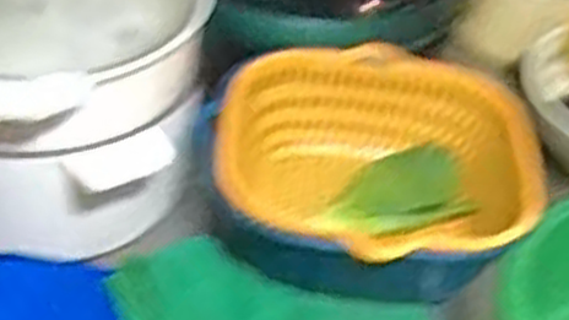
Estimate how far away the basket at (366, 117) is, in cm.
76.4
